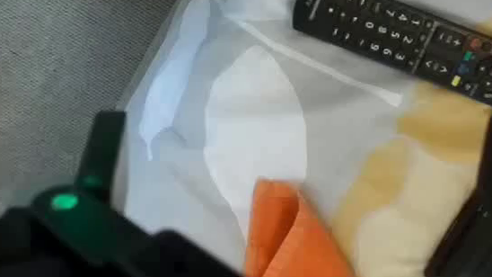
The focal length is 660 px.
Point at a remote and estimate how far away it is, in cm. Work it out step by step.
Position in the image: (431, 48)
Opposite edges: (416, 75), (439, 17)
Apparent span = √((439 − 416)² + (75 − 17)²) = 62 px
Actual span ≈ 4.8 cm
Depth = focal length × actual span / apparent span = 660 × 4.8 / 62 = 51.1 cm
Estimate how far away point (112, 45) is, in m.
1.372
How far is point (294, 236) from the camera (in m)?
0.551
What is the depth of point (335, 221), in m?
0.569
